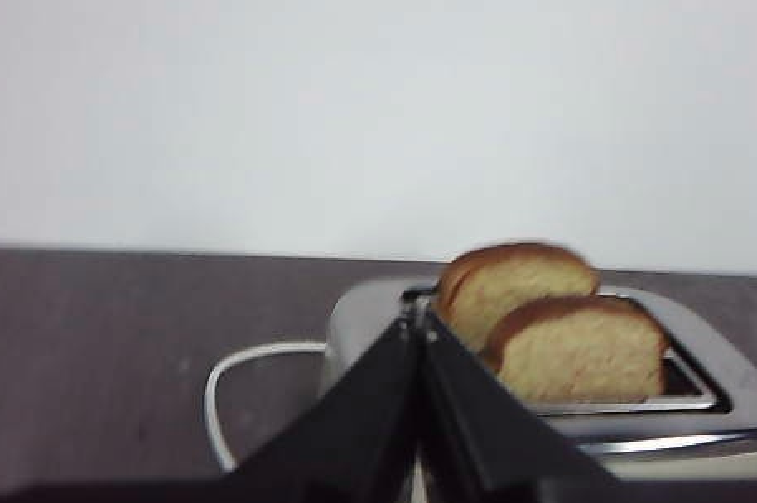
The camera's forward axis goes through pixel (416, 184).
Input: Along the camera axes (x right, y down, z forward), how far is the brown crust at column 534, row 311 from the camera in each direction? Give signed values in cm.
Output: (6.0, 6.4, 38.0)
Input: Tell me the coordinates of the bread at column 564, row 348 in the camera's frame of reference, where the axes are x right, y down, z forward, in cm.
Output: (7.5, 8.3, 38.1)
